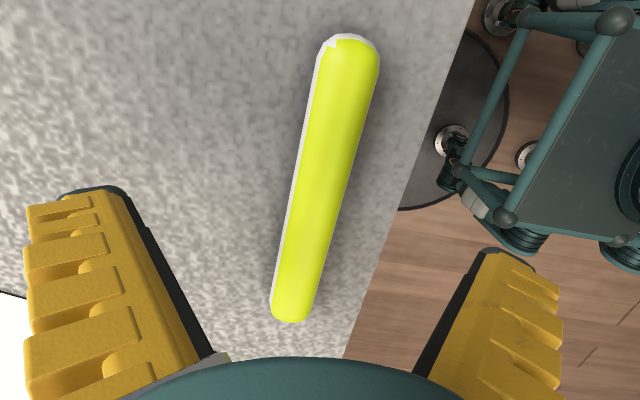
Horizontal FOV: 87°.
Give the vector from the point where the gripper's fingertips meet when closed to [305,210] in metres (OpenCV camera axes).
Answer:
(-0.003, -0.014, 0.051)

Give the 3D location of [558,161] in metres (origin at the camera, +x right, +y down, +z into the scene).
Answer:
(0.319, -0.052, 0.449)

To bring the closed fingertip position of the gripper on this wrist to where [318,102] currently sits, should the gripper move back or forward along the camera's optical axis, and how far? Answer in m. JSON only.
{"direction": "forward", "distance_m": 0.028}

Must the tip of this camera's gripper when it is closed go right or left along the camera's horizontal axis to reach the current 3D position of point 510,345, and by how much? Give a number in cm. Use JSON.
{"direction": "right", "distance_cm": 4.7}

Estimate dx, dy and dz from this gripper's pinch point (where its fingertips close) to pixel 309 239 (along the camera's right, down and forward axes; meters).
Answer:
(-0.001, 0.002, 0.059)

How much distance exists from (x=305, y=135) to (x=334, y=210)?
41 millimetres

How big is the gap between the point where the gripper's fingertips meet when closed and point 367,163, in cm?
8.2

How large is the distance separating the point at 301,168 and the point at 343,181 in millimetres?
21

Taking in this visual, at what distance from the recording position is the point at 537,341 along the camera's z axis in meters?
0.078

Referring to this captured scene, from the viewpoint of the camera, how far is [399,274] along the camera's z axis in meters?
1.200

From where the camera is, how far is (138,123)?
0.556ft

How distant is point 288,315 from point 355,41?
15.4 cm

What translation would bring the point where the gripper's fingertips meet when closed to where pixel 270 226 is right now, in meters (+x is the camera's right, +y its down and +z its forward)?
(-0.025, -0.003, 0.085)

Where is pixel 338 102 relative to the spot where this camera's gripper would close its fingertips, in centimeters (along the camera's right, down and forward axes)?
(1.2, -6.0, 2.5)

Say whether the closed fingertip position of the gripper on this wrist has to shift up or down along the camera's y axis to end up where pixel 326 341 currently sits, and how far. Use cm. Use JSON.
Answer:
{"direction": "down", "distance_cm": 8.8}

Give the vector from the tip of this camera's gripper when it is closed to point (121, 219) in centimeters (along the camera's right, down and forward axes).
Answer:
(-4.7, -1.4, -2.9)

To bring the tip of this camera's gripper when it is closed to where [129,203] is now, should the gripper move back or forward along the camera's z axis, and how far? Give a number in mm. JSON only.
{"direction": "back", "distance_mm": 19}

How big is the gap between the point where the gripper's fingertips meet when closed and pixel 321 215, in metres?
0.054

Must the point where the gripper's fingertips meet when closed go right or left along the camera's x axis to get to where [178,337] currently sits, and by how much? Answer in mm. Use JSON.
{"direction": "left", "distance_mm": 22}

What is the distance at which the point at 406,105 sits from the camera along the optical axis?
168 mm
